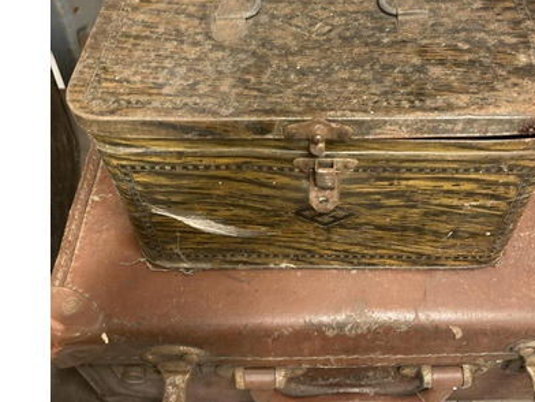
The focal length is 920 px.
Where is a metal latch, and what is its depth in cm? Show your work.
Location: (321, 164)
Opposite edges: (314, 119), (329, 211)
Span in the image = √((329 − 314)² + (211 − 119)²) = 93 px
Real span ≈ 4.7 cm
Depth = focal length × real span / span in the image = 920 × 4.7 / 93 = 46.5 cm
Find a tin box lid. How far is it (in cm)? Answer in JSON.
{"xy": [322, 45], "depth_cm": 48.8}
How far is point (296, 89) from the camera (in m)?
0.466
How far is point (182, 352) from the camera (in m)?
0.527
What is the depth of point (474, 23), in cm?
49.5
